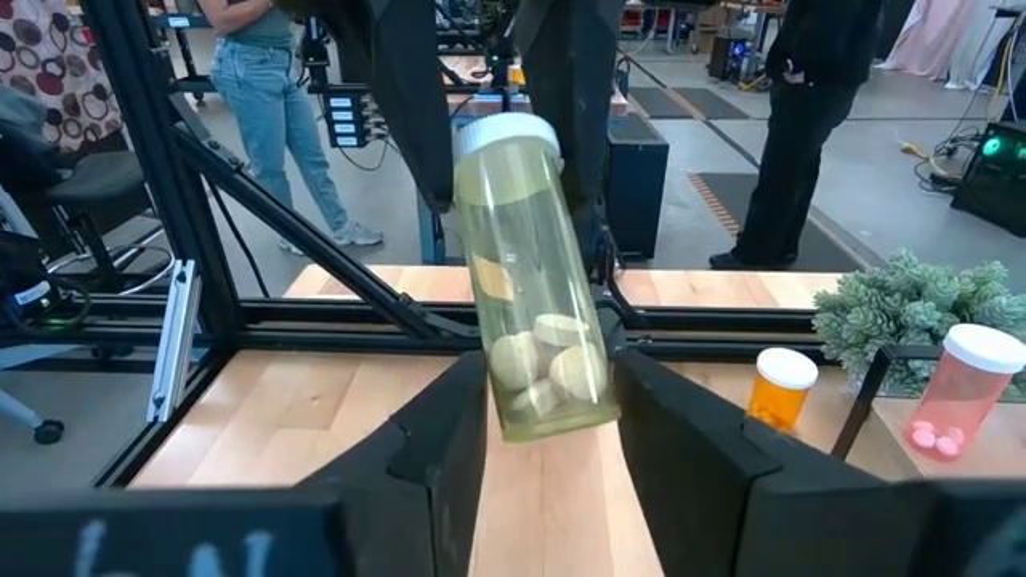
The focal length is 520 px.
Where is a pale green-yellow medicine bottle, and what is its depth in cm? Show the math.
Pixel: (529, 305)
Edge pixels: (490, 115), (563, 432)
Span in the image = √((563 − 490)² + (432 − 115)²) = 325 px
True span ≈ 6.6 cm
Depth = focal length × true span ÷ span in the image = 520 × 6.6 ÷ 325 = 10.6 cm
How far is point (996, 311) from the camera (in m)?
0.371
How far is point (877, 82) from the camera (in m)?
5.298
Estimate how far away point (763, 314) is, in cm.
56.3
